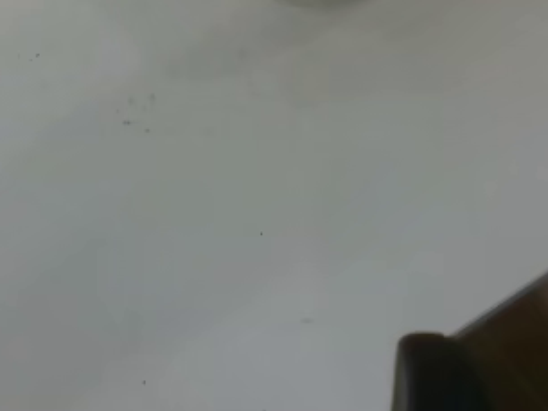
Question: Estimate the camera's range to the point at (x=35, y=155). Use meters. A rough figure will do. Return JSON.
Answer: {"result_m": 0.46}

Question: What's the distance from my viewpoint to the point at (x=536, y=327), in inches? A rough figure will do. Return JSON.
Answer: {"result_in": 52}

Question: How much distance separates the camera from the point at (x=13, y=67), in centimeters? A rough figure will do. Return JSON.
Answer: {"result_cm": 47}

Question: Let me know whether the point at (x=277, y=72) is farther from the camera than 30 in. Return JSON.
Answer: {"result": false}

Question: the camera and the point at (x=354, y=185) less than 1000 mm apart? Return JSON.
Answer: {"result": true}

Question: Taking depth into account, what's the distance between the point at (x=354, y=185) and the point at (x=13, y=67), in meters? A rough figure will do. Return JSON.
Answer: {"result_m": 0.16}

